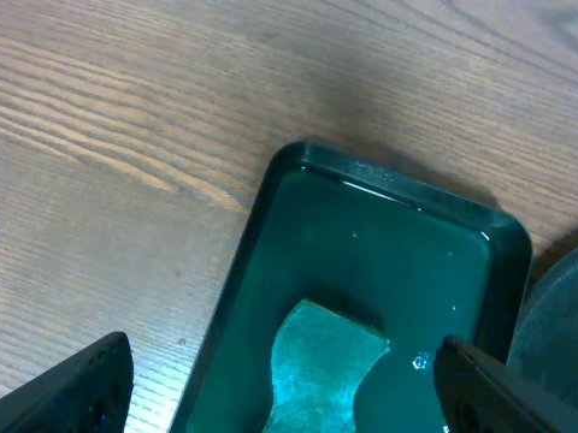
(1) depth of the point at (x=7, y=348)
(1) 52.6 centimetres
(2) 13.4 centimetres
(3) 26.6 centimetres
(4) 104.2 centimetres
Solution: (3) 26.6 centimetres
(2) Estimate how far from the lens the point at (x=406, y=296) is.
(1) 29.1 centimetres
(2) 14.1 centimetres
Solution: (1) 29.1 centimetres
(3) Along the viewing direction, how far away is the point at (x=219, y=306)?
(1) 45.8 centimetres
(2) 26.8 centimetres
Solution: (2) 26.8 centimetres
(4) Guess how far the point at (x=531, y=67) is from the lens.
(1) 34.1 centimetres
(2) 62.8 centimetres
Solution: (1) 34.1 centimetres
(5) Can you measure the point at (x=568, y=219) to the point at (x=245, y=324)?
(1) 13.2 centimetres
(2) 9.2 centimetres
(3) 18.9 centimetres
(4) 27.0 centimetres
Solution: (4) 27.0 centimetres
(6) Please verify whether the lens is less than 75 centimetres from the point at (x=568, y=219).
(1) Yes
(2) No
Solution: (1) Yes
